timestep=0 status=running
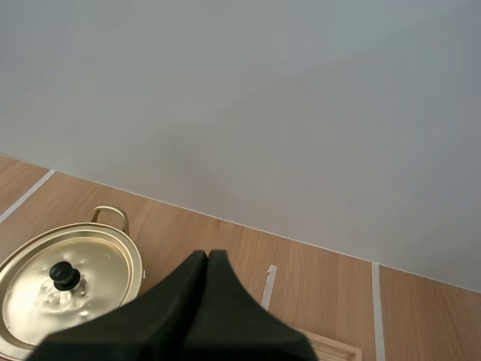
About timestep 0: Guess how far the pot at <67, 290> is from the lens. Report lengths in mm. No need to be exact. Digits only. 331
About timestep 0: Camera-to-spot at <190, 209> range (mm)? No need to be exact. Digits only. 523
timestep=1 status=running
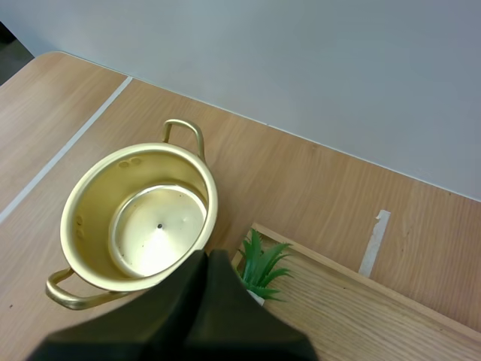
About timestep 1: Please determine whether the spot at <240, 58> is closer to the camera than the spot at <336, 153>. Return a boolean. true
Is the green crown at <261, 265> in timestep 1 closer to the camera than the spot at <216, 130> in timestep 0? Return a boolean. true
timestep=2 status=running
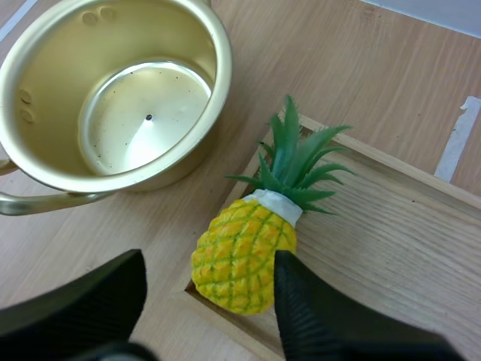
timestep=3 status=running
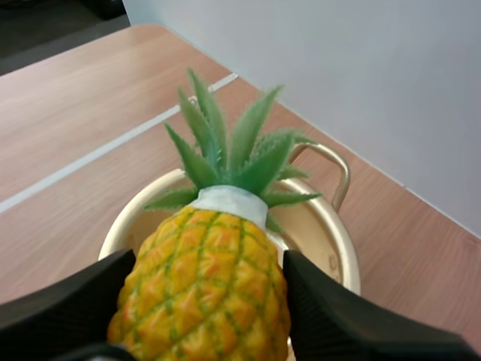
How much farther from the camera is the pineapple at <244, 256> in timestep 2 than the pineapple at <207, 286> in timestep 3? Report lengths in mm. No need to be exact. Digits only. 76
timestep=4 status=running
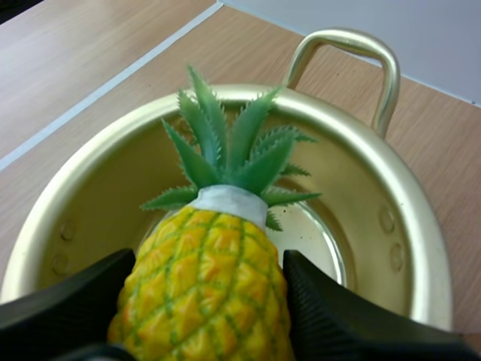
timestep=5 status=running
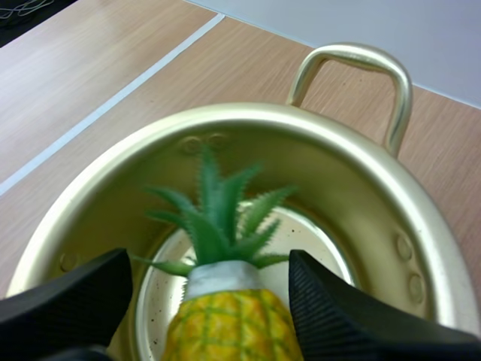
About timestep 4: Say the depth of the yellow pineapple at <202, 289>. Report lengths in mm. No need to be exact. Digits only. 77
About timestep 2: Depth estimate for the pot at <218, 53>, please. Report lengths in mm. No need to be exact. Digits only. 187
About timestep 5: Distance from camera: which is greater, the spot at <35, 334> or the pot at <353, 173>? pot at <353, 173>
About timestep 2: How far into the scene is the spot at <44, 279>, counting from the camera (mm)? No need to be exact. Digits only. 230
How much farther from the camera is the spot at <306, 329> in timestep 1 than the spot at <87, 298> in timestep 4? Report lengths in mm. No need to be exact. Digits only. 206
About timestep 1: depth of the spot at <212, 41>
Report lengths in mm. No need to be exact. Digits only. 336
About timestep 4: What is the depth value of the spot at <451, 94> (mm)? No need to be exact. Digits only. 217
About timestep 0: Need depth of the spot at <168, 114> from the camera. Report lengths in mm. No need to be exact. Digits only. 380
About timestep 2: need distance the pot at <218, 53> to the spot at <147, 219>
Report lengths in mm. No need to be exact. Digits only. 137
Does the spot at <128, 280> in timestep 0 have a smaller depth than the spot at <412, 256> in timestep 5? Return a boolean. false
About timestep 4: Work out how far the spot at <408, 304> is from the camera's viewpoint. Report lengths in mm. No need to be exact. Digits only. 92
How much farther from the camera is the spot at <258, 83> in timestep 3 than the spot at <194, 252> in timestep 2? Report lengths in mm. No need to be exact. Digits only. 219
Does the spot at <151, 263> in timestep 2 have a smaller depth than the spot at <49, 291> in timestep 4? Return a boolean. false
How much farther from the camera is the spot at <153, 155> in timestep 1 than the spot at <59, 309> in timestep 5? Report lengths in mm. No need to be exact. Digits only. 267
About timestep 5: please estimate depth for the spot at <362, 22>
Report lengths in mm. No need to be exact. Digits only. 260
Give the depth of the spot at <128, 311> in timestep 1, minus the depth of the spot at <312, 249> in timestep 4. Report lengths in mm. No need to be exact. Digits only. -106
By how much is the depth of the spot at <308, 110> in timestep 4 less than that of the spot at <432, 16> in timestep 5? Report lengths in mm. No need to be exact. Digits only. 121
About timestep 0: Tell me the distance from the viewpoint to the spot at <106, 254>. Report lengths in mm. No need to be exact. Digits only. 374
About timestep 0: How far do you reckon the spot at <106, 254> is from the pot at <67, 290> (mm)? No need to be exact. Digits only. 58
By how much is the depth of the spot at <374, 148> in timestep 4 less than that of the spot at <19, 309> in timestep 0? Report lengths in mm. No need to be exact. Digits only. 200
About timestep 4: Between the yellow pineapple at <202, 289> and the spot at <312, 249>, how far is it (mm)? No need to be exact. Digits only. 107
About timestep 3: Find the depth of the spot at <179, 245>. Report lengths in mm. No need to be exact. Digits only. 89
